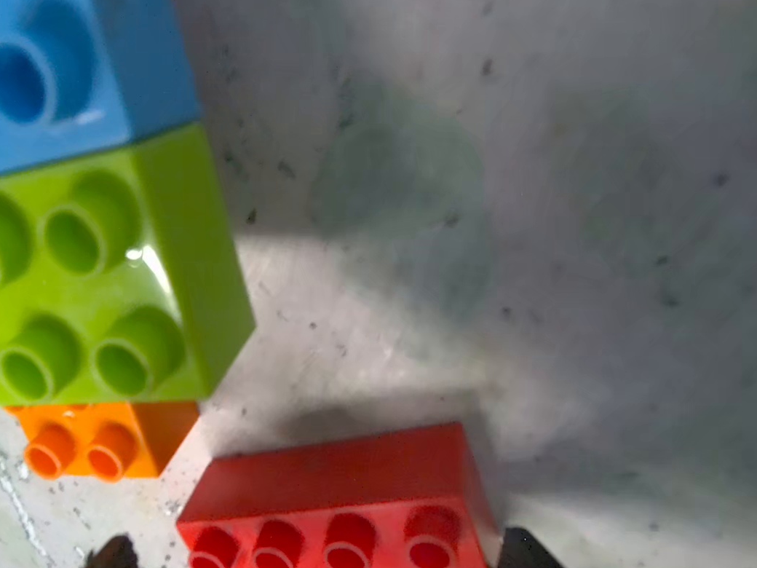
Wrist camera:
Q: Depth reading at the red studded plastic brick at column 341, row 547, in m? Roughly is fine.
A: 0.09m
